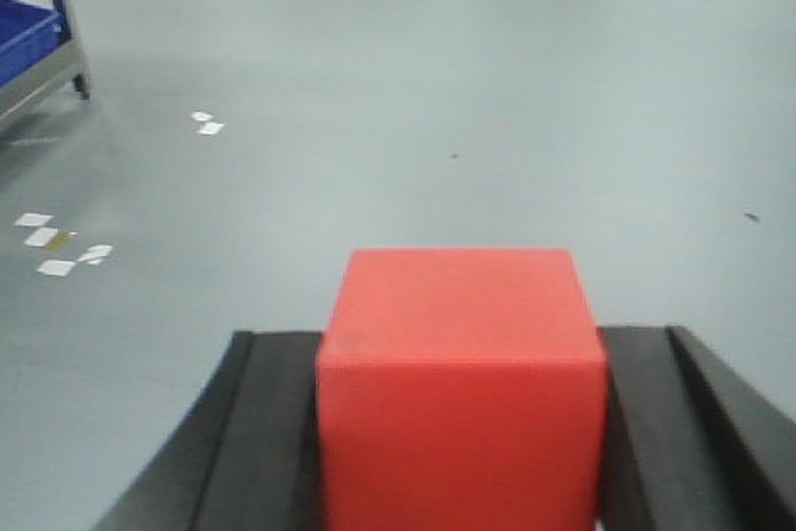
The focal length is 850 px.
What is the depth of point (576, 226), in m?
1.841
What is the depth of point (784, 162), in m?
2.061
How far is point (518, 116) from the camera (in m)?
2.282
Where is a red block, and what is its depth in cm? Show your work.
Pixel: (464, 374)
Edge pixels: (319, 421), (603, 421)
Apparent size = 603 − 319 = 284 px
True size ≈ 3.2 cm
Distance from the camera = focal length × true size ÷ apparent size = 850 × 3.2 ÷ 284 = 9.6 cm
